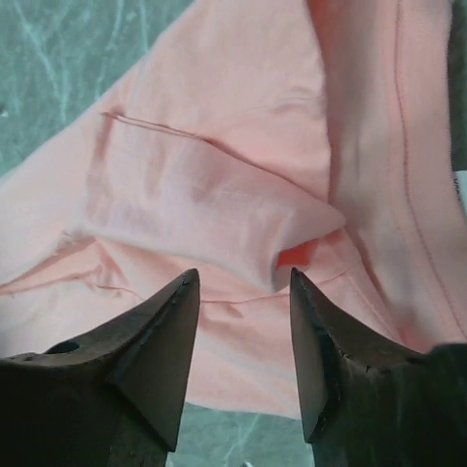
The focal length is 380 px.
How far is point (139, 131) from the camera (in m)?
0.239
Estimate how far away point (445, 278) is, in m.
0.169
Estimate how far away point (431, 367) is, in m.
0.036
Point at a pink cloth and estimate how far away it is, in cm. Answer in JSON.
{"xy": [275, 138], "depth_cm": 19.4}
